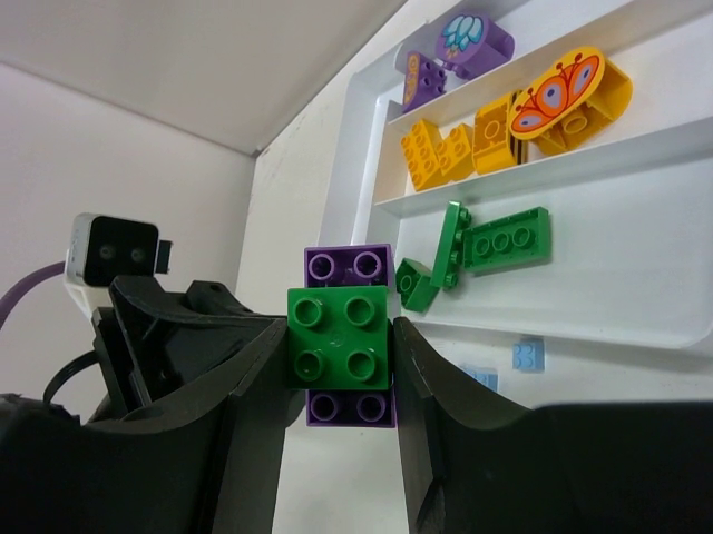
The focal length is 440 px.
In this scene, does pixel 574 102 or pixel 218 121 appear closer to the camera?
pixel 574 102

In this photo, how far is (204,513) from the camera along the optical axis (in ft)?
0.22

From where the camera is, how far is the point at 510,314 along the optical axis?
0.951ft

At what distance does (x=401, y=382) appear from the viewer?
108 mm

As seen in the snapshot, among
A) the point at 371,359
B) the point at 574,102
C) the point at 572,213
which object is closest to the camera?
the point at 371,359

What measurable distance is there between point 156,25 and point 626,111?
627 mm

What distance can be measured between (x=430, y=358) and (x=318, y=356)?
0.04 metres

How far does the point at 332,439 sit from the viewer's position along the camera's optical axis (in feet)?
1.45

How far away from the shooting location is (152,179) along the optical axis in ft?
2.78

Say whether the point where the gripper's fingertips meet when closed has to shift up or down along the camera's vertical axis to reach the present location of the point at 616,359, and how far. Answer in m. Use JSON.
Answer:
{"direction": "down", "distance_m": 0.028}

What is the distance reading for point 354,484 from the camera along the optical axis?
15.55 inches

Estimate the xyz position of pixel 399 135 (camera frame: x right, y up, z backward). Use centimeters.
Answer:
(3.8, 12.7, -41.3)

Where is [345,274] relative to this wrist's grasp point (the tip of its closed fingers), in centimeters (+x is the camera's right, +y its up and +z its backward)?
(0.1, 1.8, -0.9)

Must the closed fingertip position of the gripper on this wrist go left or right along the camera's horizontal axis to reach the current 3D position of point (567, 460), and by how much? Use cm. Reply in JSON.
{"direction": "right", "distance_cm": 2.0}

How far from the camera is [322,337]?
0.14m

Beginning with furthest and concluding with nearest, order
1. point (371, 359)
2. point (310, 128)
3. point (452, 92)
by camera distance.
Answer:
point (310, 128), point (452, 92), point (371, 359)

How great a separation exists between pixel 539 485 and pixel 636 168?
0.840 feet

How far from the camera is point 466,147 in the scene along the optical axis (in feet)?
1.08

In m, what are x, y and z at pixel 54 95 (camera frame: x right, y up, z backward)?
(-0.543, 0.312, -0.775)

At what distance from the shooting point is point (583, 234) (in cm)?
25.9

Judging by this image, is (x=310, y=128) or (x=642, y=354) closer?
(x=642, y=354)

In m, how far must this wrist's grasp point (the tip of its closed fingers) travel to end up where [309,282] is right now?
0.02

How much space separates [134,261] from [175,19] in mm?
494

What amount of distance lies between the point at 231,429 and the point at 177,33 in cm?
70.8

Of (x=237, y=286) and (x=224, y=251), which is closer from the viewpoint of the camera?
(x=237, y=286)

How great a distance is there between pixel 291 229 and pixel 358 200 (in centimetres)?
19.0

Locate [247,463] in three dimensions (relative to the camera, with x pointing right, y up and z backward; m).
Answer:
(-0.021, -0.037, -0.084)
